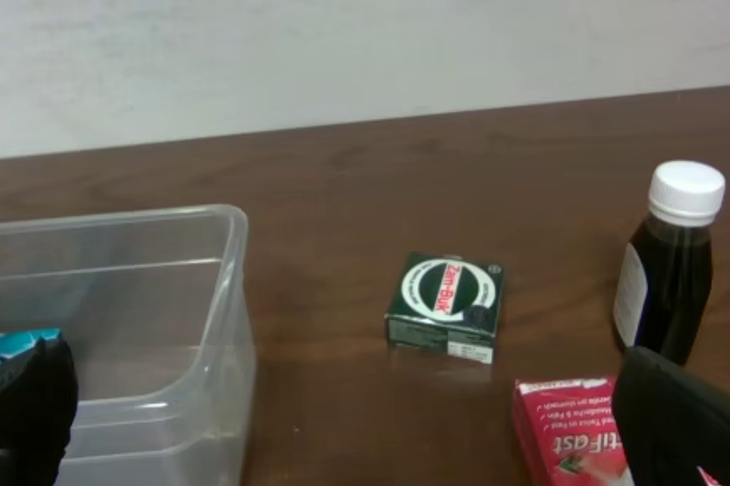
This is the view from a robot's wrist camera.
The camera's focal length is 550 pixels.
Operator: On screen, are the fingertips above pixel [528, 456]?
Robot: yes
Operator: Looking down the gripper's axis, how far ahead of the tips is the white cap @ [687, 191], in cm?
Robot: 15.4
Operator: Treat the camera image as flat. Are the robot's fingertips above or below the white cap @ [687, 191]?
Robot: below
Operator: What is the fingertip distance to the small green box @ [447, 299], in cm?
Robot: 23.6
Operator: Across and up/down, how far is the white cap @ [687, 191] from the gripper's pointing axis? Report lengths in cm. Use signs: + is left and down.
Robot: -15.6, 3.3
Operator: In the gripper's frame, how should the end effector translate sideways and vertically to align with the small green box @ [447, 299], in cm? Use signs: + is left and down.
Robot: -5.9, 12.1
